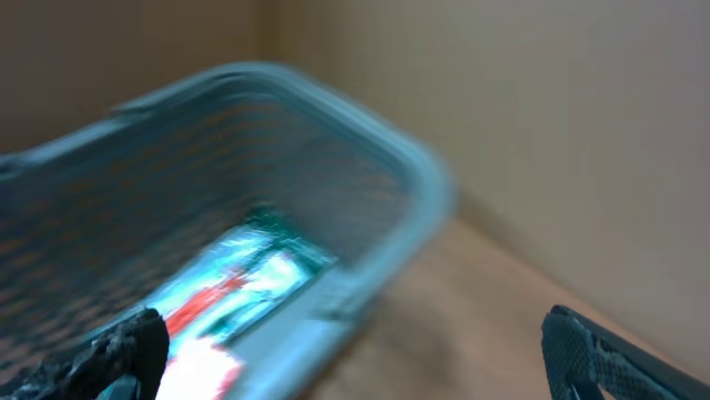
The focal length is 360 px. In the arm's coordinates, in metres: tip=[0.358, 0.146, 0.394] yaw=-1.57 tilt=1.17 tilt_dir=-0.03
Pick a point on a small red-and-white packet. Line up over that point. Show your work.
Small red-and-white packet: at (203, 371)
Where the gripper would land: below the picture
Error right in the picture ≈ -0.120 m
Error up in the picture ≈ 0.057 m
Picture right, in the arm's axes = (cos(yaw), sin(yaw)) = (cos(-1.57), sin(-1.57)) = (0.001, -1.000)
Picture up, in the arm's axes = (-sin(yaw), cos(yaw)) = (1.000, 0.001)
Move = error right * picture right + error up * picture up = -0.120 * (0.001, -1.000) + 0.057 * (1.000, 0.001) = (0.057, 0.120) m
Goal = tip + move = (0.358, 0.146) + (0.057, 0.120) = (0.415, 0.266) m
Length of the move = sqrt(0.057^2 + 0.120^2) = 0.133 m
Lined up before moving (within 0.02 m)? 0.133 >= 0.02, so no
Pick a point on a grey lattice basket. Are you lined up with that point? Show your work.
Grey lattice basket: at (129, 192)
Where the gripper would land: below the picture
Error right in the picture ≈ -0.217 m
Error up in the picture ≈ 0.205 m
Picture right, in the arm's axes = (cos(yaw), sin(yaw)) = (cos(-1.57), sin(-1.57)) = (0.001, -1.000)
Picture up, in the arm's axes = (-sin(yaw), cos(yaw)) = (1.000, 0.001)
Move = error right * picture right + error up * picture up = -0.217 * (0.001, -1.000) + 0.205 * (1.000, 0.001) = (0.205, 0.217) m
Goal = tip + move = (0.358, 0.146) + (0.205, 0.217) = (0.563, 0.363) m
Length of the move = sqrt(0.205^2 + 0.217^2) = 0.299 m
Lined up (within 0.02 m)? 0.299 >= 0.02, so no
